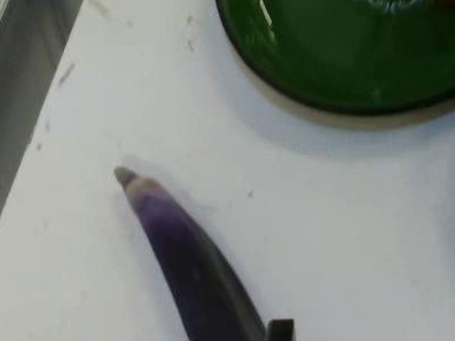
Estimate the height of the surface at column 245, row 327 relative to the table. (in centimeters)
3.1 centimeters
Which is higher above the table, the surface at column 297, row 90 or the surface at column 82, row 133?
the surface at column 297, row 90
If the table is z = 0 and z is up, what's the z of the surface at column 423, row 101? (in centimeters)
3.1 centimeters
